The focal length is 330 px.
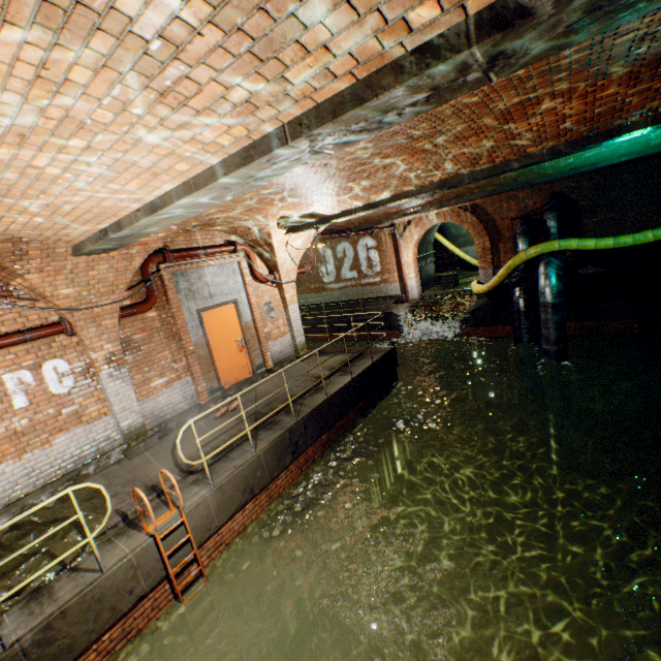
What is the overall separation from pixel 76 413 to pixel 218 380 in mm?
2950

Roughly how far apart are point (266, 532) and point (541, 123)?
801 cm

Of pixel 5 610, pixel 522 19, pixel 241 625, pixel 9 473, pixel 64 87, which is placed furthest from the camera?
pixel 241 625

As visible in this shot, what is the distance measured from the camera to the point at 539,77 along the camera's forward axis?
338cm

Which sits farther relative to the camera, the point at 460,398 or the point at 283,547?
the point at 460,398

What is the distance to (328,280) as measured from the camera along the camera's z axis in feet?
68.6

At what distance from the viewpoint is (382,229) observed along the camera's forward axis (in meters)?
15.8

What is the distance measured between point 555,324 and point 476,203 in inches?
292

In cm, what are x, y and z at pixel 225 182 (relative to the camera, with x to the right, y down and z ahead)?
(-94, -133, 297)

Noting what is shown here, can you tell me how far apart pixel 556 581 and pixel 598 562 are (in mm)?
1421

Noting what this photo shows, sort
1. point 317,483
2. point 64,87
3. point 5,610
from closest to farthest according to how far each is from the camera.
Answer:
point 64,87 → point 5,610 → point 317,483

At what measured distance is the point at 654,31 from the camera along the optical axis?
2.91 meters

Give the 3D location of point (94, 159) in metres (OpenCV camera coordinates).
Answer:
(-1.90, -1.38, 2.66)

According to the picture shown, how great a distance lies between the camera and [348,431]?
9.06 m

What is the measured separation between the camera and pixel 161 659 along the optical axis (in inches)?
198

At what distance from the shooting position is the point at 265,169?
2859 millimetres

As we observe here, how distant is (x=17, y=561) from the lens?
4.75 meters

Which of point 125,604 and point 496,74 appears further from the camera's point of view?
point 125,604

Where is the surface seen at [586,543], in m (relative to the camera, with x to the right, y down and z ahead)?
(6.92, 5.77, 8.95)

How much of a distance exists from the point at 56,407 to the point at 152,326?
2.22 meters

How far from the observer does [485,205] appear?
583 inches

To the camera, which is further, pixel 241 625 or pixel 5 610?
pixel 241 625

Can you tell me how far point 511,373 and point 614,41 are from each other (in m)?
13.1
